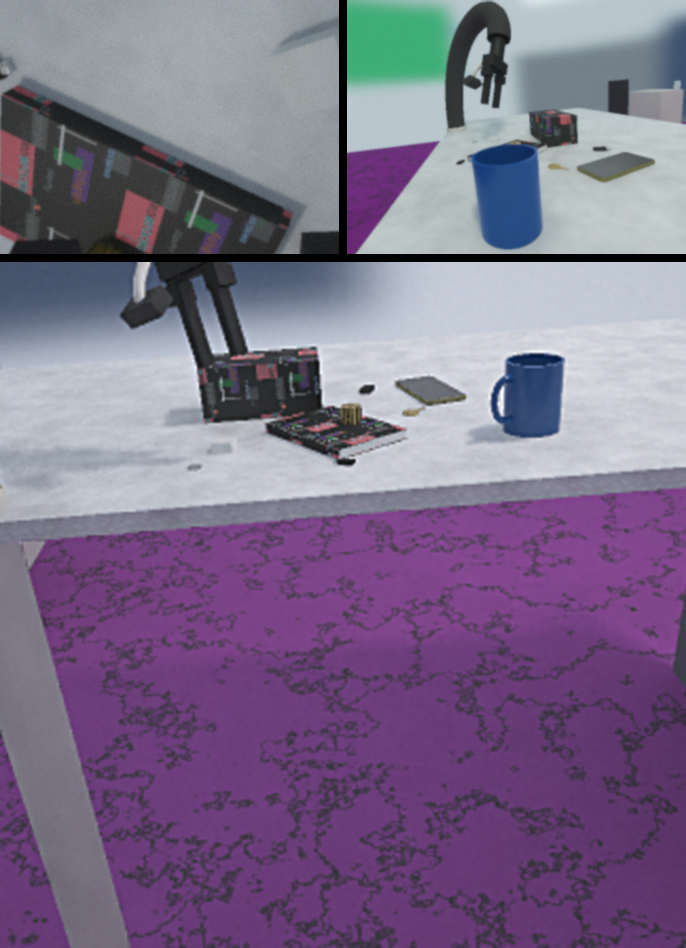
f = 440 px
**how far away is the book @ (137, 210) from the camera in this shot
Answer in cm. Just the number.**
26.3

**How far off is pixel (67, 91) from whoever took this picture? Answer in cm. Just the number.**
26.1

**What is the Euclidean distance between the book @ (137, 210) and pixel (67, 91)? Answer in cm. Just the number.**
8.0

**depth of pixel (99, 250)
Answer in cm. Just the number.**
28.6

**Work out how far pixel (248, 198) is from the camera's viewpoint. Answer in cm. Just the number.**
23.6

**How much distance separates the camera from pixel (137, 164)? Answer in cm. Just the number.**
24.6

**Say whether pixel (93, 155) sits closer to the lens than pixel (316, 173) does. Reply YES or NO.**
NO.

